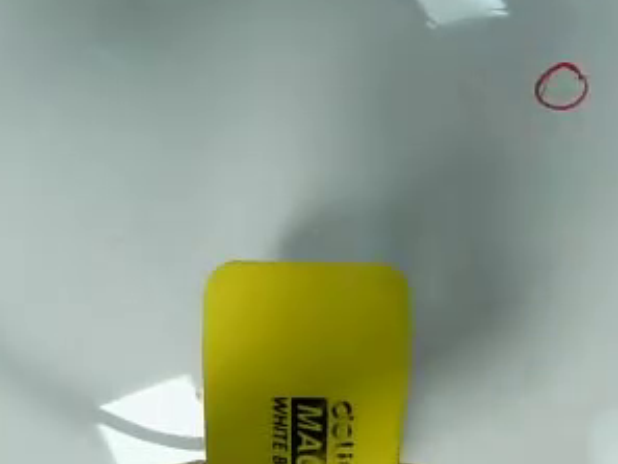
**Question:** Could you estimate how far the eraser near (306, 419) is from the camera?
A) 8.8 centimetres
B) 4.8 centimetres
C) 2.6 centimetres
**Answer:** A) 8.8 centimetres

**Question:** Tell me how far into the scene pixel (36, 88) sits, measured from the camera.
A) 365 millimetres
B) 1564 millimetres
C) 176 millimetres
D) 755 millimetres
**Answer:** C) 176 millimetres

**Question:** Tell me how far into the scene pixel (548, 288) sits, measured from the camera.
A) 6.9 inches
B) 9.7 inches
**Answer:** A) 6.9 inches

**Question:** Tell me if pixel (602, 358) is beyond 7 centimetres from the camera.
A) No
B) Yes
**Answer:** B) Yes

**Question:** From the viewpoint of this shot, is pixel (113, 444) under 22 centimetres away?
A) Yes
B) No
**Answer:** A) Yes

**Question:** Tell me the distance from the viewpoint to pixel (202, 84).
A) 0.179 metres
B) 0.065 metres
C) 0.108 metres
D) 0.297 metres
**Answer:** A) 0.179 metres

